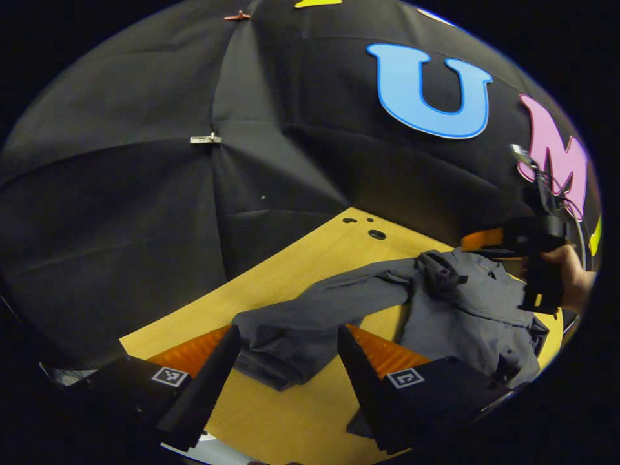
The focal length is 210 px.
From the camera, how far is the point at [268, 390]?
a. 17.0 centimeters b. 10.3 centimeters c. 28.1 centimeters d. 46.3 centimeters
a
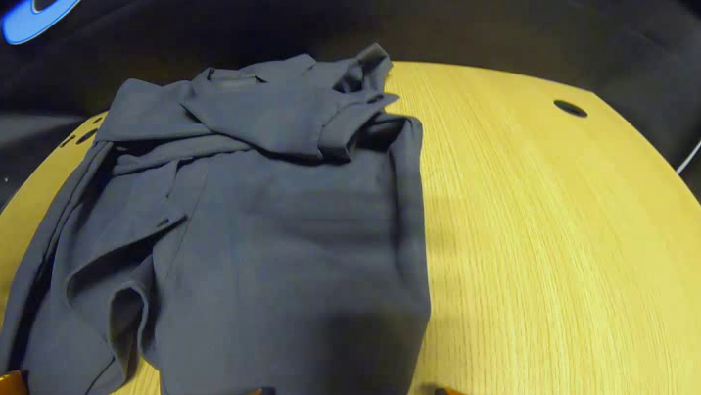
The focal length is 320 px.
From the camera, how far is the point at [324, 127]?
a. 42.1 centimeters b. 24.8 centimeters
b
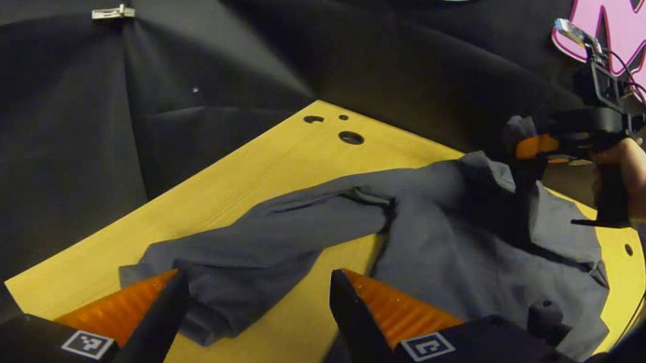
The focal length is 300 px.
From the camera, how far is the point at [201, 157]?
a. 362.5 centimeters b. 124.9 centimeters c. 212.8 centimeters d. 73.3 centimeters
d
